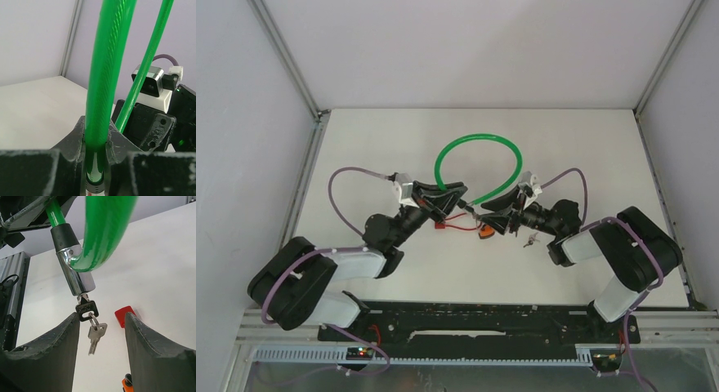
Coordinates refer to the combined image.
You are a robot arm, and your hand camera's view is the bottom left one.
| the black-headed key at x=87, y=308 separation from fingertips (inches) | 0.5 |
